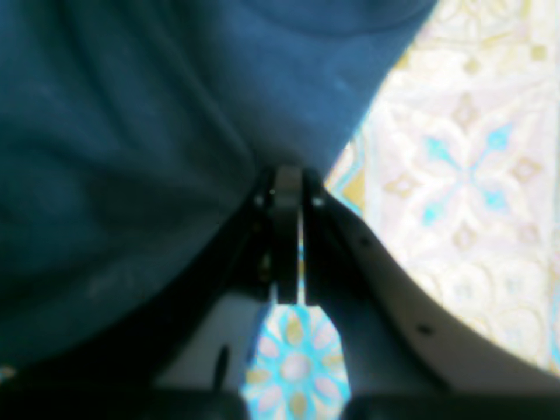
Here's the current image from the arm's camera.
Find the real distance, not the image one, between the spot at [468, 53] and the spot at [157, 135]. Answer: 145 mm
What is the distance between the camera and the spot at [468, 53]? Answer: 145 mm
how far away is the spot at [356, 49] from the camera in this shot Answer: 133 mm
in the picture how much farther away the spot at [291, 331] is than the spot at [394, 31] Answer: 25 mm
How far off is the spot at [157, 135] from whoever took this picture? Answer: 137 mm
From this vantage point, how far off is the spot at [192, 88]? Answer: 133 mm
